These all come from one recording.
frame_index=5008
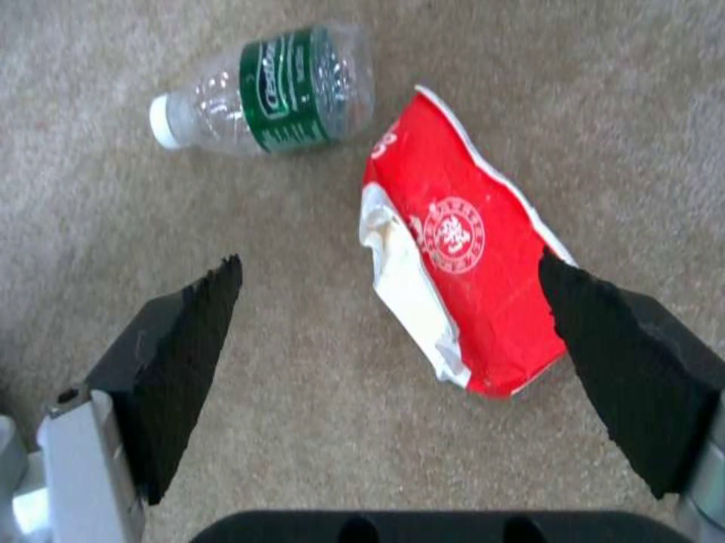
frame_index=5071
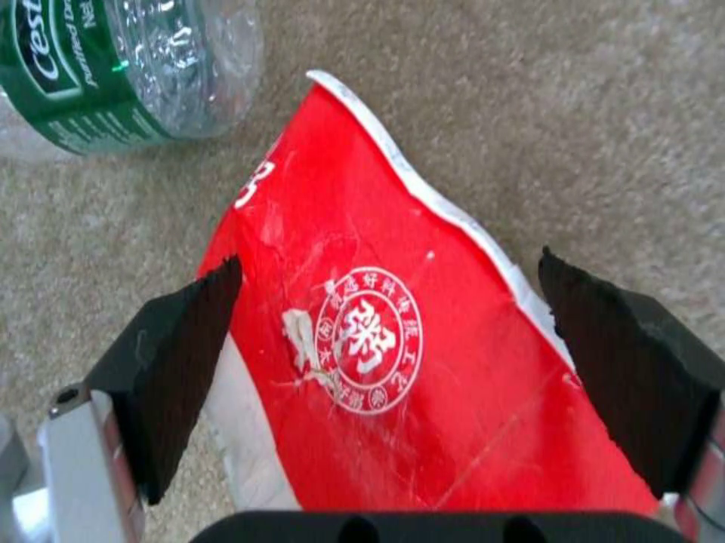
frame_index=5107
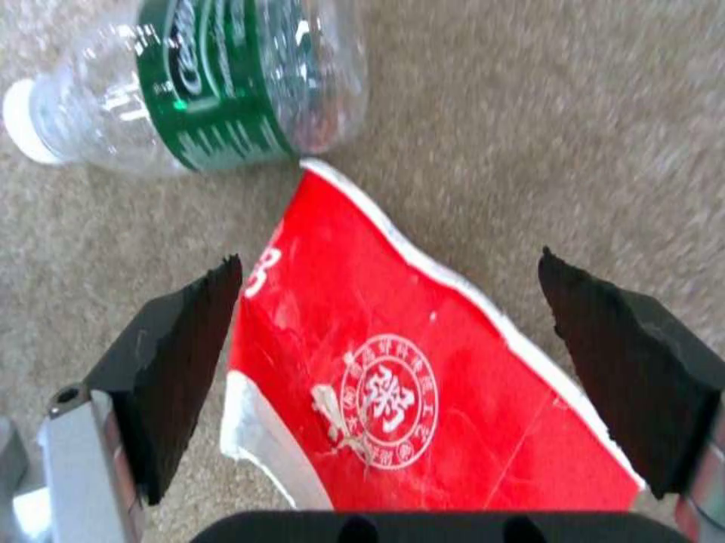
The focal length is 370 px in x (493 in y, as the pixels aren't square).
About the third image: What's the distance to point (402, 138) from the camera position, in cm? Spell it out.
Nineteen centimetres
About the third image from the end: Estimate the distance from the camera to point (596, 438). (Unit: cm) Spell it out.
Twenty-three centimetres
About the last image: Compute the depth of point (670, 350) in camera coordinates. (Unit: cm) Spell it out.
Eight centimetres
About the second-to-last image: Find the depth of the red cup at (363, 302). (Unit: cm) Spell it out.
Fifteen centimetres
